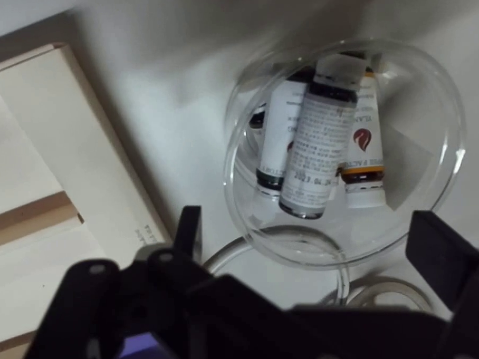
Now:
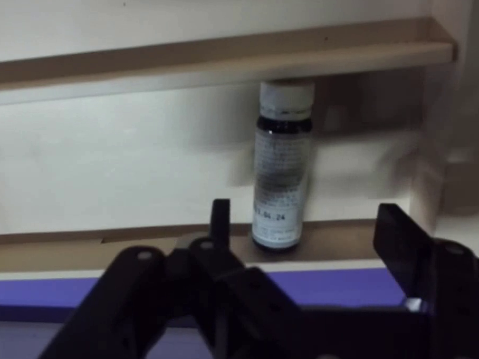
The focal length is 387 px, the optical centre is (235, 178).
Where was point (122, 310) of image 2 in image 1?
on the gripper
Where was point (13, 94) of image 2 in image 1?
out of view
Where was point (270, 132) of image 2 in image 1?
moved
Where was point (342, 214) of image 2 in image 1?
hidden
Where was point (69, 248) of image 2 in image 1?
out of view
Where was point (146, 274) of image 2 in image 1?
on the gripper
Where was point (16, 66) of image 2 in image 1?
out of view
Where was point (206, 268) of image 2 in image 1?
on the gripper
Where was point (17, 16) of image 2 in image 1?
out of view
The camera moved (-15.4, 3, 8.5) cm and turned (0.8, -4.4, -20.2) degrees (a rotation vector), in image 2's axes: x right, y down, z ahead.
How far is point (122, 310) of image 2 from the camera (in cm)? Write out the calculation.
In image 1: it moves with the camera, so can't triangulate
Depth by eye ≈ 9.0 cm
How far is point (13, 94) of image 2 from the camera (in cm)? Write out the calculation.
In image 1: out of view, so can't triangulate
Depth by eye ≈ 16.2 cm
